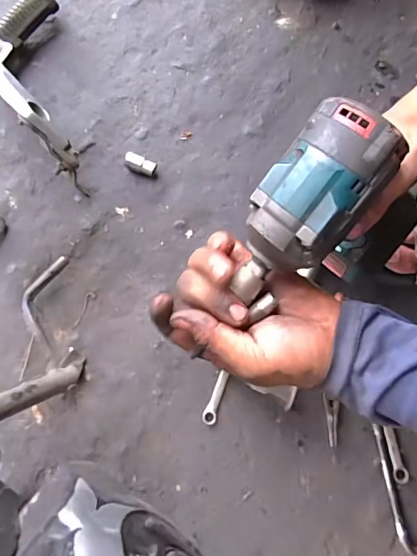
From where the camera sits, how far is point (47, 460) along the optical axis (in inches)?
20.18

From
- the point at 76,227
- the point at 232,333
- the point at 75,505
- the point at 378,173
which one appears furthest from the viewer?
the point at 76,227

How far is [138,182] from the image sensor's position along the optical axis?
0.532m

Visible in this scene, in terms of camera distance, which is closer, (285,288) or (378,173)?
(378,173)

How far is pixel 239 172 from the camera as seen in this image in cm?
53.5

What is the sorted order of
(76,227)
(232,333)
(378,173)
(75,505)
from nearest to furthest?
(75,505) < (378,173) < (232,333) < (76,227)

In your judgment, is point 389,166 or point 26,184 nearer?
point 389,166

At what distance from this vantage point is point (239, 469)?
0.520m

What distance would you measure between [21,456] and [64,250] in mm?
224

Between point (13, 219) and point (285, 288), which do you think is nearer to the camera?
point (285, 288)

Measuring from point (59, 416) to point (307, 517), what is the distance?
28.9 cm

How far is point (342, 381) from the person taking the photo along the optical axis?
296 millimetres

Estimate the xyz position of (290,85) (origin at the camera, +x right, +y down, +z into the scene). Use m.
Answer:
(0.116, -0.276, 0.543)

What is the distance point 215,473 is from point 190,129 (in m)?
0.407

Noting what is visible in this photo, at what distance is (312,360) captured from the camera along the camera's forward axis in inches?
11.27

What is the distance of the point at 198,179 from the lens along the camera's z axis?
1.753ft

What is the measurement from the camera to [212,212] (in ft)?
1.742

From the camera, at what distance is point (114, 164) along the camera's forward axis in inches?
20.99

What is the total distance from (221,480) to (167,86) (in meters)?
0.483

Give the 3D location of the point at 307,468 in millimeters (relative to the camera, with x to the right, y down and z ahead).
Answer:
(110, 196, 524)

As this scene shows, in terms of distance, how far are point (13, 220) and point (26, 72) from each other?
20.9cm

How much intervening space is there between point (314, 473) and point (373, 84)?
49.7cm

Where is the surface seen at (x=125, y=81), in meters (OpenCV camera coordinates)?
(-0.116, -0.278, 0.537)
